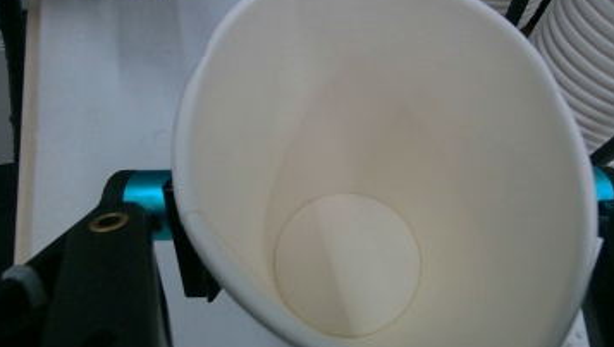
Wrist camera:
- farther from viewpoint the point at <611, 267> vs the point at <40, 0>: The point at <40, 0>
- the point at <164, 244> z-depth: 17.1 centimeters
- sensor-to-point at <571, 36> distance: 13.5 centimeters
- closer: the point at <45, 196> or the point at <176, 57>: The point at <45, 196>
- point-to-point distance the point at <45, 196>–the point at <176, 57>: 10.4 centimeters
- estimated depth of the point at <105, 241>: 6.6 centimeters
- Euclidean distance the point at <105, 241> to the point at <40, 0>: 27.6 centimeters
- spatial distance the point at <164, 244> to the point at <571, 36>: 18.8 centimeters
